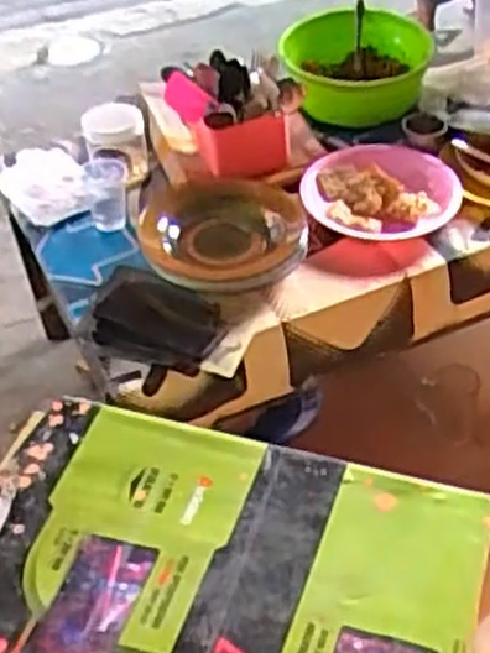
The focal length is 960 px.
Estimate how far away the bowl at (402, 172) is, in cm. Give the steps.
Edge pixels: (299, 192), (463, 192)
Physical span ~ 24.5 cm
Span in the image = 463 - 299 = 164 px
Distance = focal length * physical span / span in the image = 960 * 24.5 / 164 = 143.4 cm
